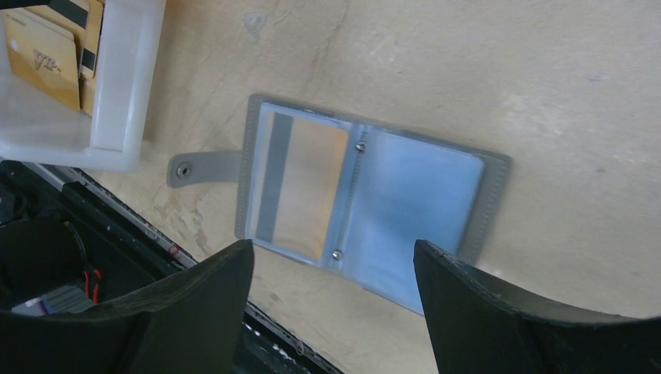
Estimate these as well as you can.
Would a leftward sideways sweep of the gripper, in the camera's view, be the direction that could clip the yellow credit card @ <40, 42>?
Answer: yes
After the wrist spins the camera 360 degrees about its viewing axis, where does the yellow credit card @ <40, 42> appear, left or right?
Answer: left
